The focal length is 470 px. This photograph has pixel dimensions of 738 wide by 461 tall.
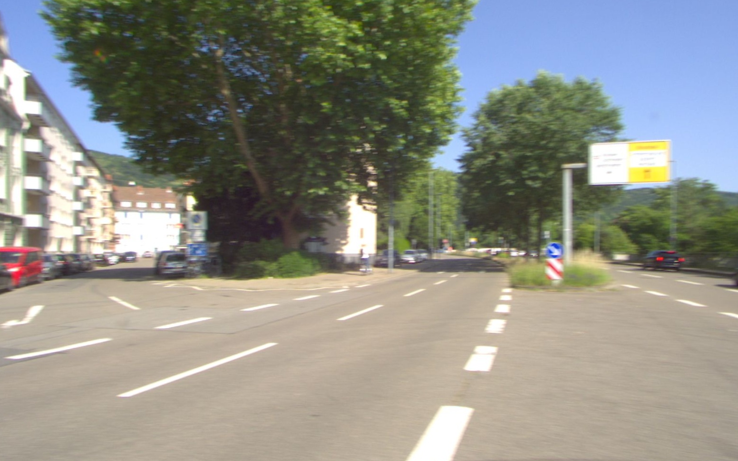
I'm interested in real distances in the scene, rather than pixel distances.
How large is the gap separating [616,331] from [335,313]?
6072 mm

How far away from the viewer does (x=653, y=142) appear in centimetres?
2672

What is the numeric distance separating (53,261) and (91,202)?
4654 cm

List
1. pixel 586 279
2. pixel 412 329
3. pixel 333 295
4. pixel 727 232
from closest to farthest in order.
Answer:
pixel 412 329 → pixel 333 295 → pixel 586 279 → pixel 727 232

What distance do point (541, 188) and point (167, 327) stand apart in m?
26.7

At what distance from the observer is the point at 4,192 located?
99.4 ft

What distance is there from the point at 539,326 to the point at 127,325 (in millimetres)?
8468

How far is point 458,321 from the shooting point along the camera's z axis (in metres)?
9.83

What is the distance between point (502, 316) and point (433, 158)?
1713cm

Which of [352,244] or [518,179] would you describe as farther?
[352,244]

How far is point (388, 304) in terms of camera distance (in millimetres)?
13108

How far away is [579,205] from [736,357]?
107 ft

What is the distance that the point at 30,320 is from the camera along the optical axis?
34.5 feet

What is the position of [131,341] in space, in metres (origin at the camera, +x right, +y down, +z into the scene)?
(-4.08, 1.84, 7.82)

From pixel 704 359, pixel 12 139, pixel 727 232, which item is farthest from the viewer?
pixel 727 232

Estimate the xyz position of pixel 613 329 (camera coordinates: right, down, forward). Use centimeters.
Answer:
(474, 185, 912)

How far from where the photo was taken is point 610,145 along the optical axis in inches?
1069

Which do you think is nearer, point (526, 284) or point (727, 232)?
point (526, 284)

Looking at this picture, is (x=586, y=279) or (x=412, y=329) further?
(x=586, y=279)

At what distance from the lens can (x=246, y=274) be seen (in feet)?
79.0

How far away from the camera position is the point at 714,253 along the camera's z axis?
40.9 m

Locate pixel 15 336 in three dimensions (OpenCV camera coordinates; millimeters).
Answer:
(-6603, 1905, 8467)

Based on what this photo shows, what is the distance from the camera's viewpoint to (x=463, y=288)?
61.1ft
